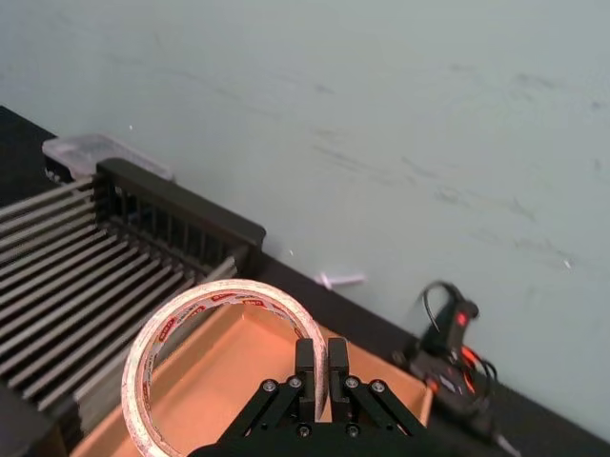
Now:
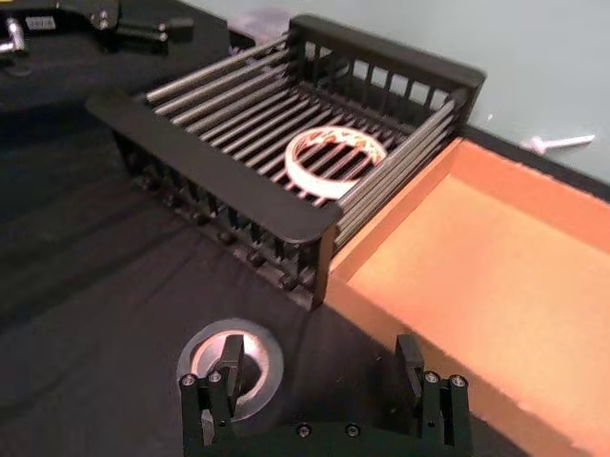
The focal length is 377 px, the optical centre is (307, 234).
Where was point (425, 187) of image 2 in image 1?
[210, 336]
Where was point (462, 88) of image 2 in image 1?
[245, 244]
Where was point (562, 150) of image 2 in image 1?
[343, 287]
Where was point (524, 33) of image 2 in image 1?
[304, 193]
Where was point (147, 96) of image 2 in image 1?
out of view
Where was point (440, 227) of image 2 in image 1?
[223, 375]
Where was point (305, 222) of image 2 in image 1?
[17, 433]
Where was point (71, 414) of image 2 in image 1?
out of view
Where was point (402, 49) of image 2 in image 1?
[199, 202]
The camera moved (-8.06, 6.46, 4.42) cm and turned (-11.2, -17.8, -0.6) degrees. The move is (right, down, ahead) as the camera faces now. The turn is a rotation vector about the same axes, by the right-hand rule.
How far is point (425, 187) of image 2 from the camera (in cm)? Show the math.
Same point in image 1: (210, 336)
Lens distortion: small
Corrected for the turn = (210, 336) rotated by (11.2, 17.8, 0.6) degrees = (330, 257)
Disparity in x = 330 - 425 = -95 px
Pixels from centre = 330 - 307 = 23 px
Depth = (focal length × move right - pixels from centre × move ahead) / disparity = (377 × (-8.06) - 23 × 4.42) / (-95) = (-3038.62 - 101.66) / (-95) = -3140.28 / (-95) = 33.1 cm
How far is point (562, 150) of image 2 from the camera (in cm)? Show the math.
Same point in image 1: (343, 287)
Lens distortion: small
Corrected for the turn = (343, 287) rotated by (11.2, 17.8, 0.6) degrees = (468, 215)
Disparity in x = 468 - 562 = -94 px
Pixels from centre = 468 - 307 = 161 px
Depth = (focal length × move right - pixels from centre × move ahead) / disparity = (377 × (-8.06) - 161 × 4.42) / (-94) = (-3038.62 - 711.62) / (-94) = -3750.24 / (-94) = 39.9 cm
